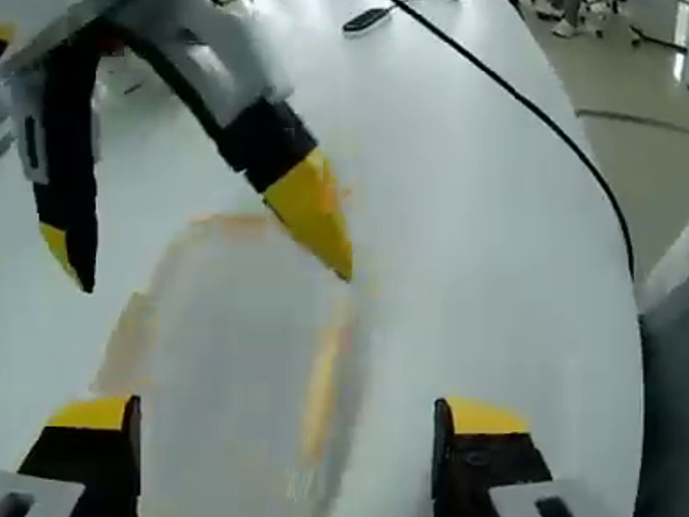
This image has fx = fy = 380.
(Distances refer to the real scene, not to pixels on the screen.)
Any idea how far pixel column 114, row 254 is from pixel column 158, row 137?
Roughly 22 centimetres.
Any idea how far pixel column 45, row 386 is from pixel column 118, row 278?
Roughly 13 centimetres.
Any idea how far pixel column 187, row 116 is from pixel column 203, row 509?
Roughly 50 centimetres.
Along the viewing direction, how far away is pixel column 45, row 386?
Roughly 24 centimetres.
Estimate the distance from the camera to pixel column 114, row 254.
Roughly 33 centimetres.
What's the range from the camera to pixel column 609, row 270?
Roughly 23 centimetres.
Does pixel column 203, row 509 or pixel column 118, row 278 sit farther from the camera?
Pixel column 118, row 278.
